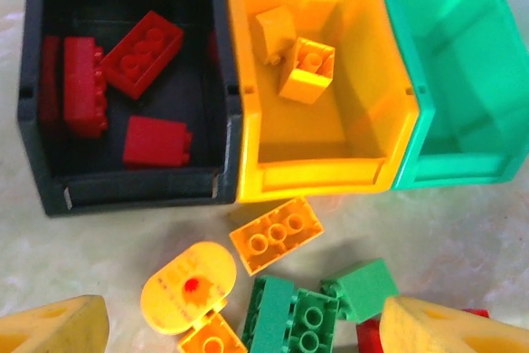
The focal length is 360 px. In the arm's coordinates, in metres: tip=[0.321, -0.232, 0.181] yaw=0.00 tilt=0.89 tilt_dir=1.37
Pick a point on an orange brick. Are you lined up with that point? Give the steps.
Orange brick: at (213, 348)
Spot straight below the gripper: (192, 303)
Offset right in the image: about 0.016 m
Offset up in the image: about -0.027 m
Image right, in the arm's axes = (cos(yaw), sin(yaw)) = (cos(0.00), sin(0.00)) = (1.000, 0.000)
Image up, in the arm's axes = (-sin(yaw), cos(yaw)) = (0.000, 1.000)
Move = offset right * image right + offset up * image up = 0.016 * (1.000, 0.000) + (-0.027) * (0.000, 1.000) = (0.016, -0.027) m
Target = tip + move = (0.321, -0.232) + (0.016, -0.027) = (0.337, -0.259) m
Distance to move = sqrt(0.016^2 + (-0.027)^2) = 0.031 m
Lined up (within 0.02 m)? 0.031 >= 0.02, so no
